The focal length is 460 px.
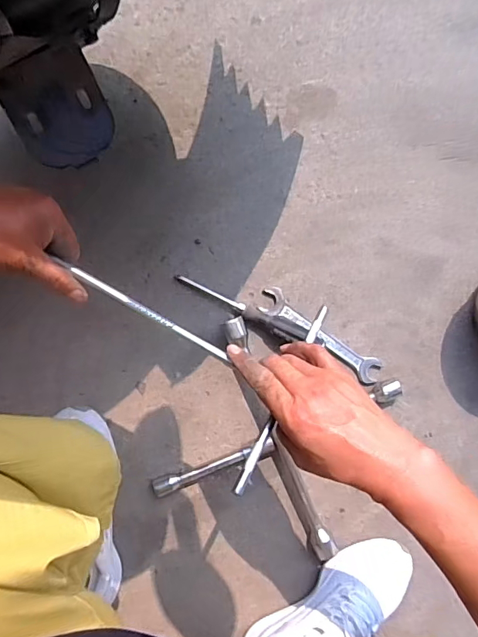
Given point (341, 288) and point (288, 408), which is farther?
point (341, 288)

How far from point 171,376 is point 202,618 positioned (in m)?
0.329

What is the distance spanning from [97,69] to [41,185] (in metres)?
0.158

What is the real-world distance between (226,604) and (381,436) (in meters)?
0.410

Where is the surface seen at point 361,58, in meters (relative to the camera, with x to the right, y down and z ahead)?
(0.155, -0.320, 0.615)

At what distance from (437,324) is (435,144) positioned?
9.13 inches

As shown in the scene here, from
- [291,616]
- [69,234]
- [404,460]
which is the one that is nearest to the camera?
[404,460]

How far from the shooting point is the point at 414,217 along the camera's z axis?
2.029 feet

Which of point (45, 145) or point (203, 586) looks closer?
point (45, 145)

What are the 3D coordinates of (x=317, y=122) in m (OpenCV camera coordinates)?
(0.100, -0.244, 0.616)

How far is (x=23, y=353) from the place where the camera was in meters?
0.586

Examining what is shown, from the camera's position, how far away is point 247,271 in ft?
2.007

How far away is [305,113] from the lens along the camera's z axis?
2.020ft

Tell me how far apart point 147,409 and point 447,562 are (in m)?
0.396

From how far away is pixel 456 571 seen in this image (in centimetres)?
31.1

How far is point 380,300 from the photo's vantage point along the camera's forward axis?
0.621 meters

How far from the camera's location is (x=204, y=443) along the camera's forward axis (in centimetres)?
60.2

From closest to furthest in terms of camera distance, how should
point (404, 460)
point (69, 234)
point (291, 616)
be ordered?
point (404, 460)
point (69, 234)
point (291, 616)

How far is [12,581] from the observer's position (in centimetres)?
23.3

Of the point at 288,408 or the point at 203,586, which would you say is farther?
the point at 203,586

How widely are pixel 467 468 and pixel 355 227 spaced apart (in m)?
0.363

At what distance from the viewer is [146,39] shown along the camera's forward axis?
2.000 ft

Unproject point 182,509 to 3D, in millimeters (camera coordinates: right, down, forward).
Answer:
(-74, 257, 596)
